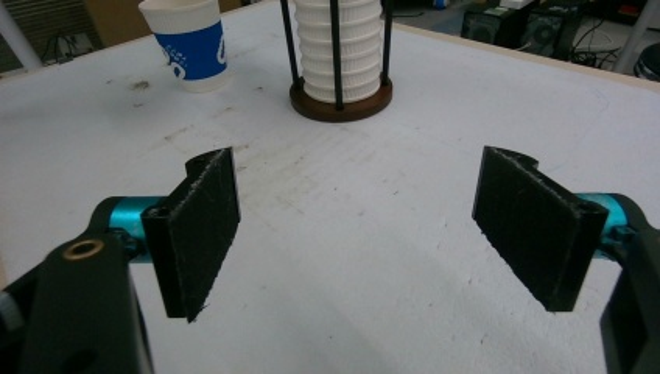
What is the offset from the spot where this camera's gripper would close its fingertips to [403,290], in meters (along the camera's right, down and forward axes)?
(0.033, 0.052, 0.076)

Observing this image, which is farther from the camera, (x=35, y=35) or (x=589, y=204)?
(x=35, y=35)

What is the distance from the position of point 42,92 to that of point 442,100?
480 millimetres

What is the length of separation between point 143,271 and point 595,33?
248.9cm

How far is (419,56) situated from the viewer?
1.382 ft

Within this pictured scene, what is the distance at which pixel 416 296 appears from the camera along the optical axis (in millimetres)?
186

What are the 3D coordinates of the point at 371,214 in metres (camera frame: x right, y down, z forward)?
(0.029, 0.019, 0.233)

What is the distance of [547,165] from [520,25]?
1.588m

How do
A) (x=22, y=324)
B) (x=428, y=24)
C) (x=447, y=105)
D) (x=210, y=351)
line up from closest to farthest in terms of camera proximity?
1. (x=22, y=324)
2. (x=210, y=351)
3. (x=447, y=105)
4. (x=428, y=24)

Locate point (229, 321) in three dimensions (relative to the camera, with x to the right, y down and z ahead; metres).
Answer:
(-0.054, 0.073, 0.183)

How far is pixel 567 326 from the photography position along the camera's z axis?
0.551ft

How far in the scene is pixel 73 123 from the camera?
1.172 ft

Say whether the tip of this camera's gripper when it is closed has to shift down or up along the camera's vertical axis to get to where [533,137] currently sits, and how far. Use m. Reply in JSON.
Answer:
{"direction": "up", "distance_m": 0.047}

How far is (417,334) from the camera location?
171mm

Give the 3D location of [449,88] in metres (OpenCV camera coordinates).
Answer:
(0.126, -0.104, 0.357)

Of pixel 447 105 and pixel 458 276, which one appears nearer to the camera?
pixel 458 276

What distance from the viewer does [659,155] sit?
10.10 inches

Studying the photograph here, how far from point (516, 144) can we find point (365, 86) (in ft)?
0.461

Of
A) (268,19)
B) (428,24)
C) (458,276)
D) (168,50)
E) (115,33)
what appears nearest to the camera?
(458,276)

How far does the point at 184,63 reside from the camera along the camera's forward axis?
36.1 cm

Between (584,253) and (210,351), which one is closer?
(584,253)

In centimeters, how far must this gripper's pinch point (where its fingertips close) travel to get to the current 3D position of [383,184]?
14.5

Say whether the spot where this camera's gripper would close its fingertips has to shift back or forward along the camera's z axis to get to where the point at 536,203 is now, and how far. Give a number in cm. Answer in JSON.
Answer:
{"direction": "back", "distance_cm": 3.1}

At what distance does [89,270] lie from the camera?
0.198 ft

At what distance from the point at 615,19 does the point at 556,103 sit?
2589mm

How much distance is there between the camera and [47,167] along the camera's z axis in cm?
30.1

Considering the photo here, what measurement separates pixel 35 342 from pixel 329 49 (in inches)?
11.16
